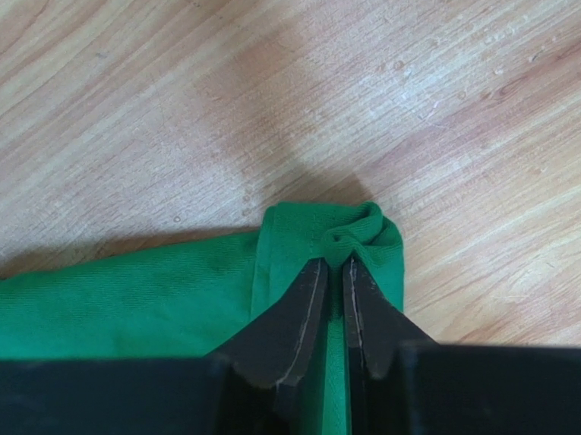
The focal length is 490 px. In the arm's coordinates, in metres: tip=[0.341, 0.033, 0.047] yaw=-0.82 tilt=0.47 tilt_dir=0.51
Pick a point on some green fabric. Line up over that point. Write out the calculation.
Green fabric: pixel (156, 302)
Going straight down, the gripper lands at: (325, 241)
Gap right in the picture ≈ -0.064 m
Gap up in the picture ≈ -0.028 m
Picture right, in the arm's axes = (cos(yaw), sin(yaw)) = (cos(-0.82), sin(-0.82)) = (0.682, -0.731)
Picture up, in the arm's axes = (-sin(yaw), cos(yaw)) = (0.731, 0.682)
Move = gap right × picture right + gap up × picture up = -0.064 × (0.682, -0.731) + (-0.028) × (0.731, 0.682) = (-0.064, 0.028) m
Goal = tip + move = (0.341, 0.033) + (-0.064, 0.028) = (0.277, 0.061) m
Length of the move = √((-0.064)² + 0.028²) = 0.070 m
Already lined up (within 0.02 m)? 0.070 ≥ 0.02, so no
